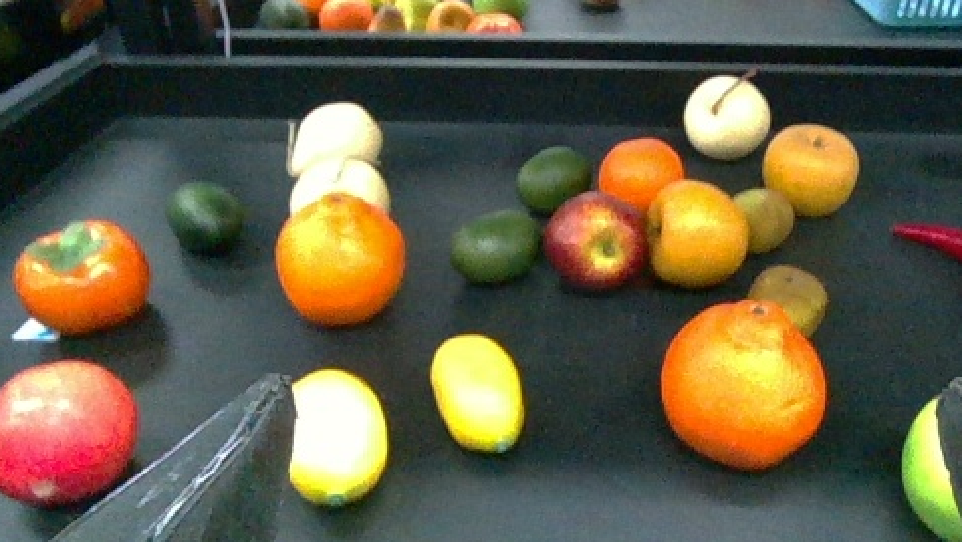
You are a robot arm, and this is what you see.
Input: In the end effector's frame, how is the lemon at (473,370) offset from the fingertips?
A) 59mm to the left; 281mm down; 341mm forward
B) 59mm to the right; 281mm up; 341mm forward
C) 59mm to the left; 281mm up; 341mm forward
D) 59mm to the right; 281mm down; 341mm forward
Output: A)
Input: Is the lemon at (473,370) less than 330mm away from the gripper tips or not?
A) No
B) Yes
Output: A)
